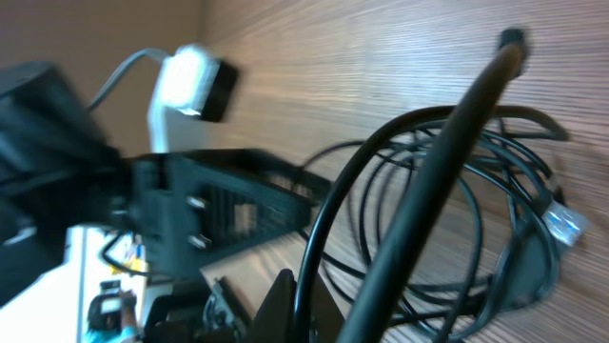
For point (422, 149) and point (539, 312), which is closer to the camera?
point (539, 312)

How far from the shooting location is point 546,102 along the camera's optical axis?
0.627ft

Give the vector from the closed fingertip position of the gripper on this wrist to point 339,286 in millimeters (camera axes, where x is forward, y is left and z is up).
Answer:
(240, -41, -91)

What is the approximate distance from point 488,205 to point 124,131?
84.1 cm

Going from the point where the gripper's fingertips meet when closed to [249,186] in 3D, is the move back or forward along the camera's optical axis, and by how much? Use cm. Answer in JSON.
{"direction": "forward", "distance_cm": 5.6}

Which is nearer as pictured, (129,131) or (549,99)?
(549,99)

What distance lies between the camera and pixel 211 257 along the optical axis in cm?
15.4

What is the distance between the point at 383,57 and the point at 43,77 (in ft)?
0.872

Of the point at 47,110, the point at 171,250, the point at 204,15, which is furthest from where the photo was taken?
the point at 204,15

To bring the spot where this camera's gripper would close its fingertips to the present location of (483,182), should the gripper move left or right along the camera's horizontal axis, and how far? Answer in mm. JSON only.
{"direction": "right", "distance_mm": 131}

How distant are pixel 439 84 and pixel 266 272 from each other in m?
0.352

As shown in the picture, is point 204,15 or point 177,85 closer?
point 177,85

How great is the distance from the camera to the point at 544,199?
176 mm

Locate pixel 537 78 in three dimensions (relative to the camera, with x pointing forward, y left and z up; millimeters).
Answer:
(196, -151, 59)

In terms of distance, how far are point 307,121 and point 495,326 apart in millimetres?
284

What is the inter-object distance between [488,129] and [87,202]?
28.1cm

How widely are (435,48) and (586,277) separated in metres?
0.189

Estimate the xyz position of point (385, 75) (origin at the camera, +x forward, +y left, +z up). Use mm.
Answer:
(298, -82, 92)

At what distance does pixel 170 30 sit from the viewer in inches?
31.31

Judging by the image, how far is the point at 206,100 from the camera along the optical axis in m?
0.185

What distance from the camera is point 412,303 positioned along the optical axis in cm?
25.8

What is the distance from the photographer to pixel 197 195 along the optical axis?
15.2 centimetres

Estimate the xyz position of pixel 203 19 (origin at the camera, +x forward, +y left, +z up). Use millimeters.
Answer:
(807, 259, 398)

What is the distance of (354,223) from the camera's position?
32.0cm

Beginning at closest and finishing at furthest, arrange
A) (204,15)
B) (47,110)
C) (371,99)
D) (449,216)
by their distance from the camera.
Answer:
1. (47,110)
2. (449,216)
3. (371,99)
4. (204,15)

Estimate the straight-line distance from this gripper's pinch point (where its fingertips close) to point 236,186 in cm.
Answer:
7.0

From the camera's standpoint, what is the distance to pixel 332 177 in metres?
0.353
